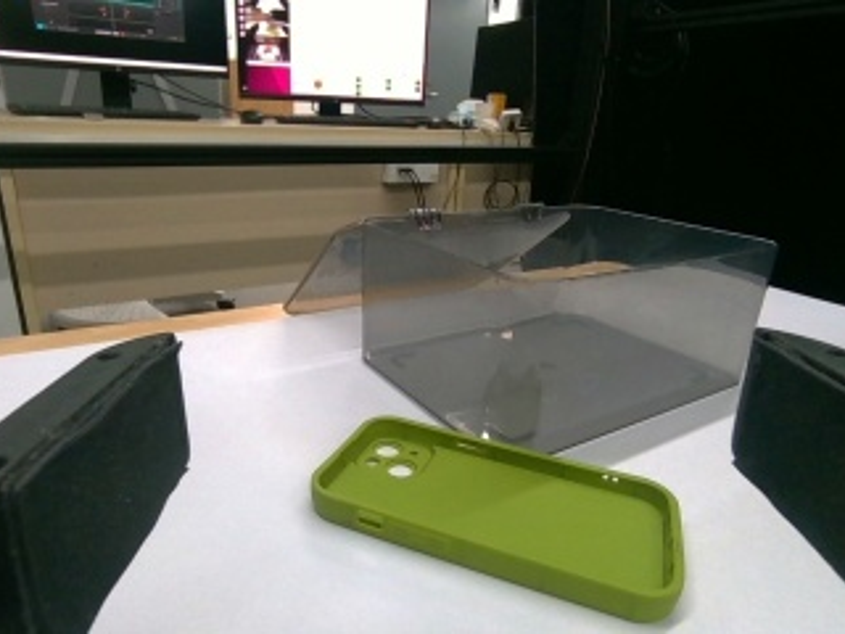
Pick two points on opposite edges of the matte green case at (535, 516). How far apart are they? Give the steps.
Physical span ≈ 15.2 cm
Edges: (337, 454), (682, 563)
Span in the image = √((682 - 337)² + (563 - 454)²) = 362 px
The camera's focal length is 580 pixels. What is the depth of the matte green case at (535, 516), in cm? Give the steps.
Distance from the camera = focal length × physical span / span in the image = 580 × 15.2 / 362 = 24.4 cm
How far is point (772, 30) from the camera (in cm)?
126.6
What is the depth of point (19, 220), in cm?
123.9
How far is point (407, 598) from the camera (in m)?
0.21
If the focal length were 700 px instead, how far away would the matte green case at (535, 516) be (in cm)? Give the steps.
Distance from the camera = focal length × physical span / span in the image = 700 × 15.2 / 362 = 29.4 cm
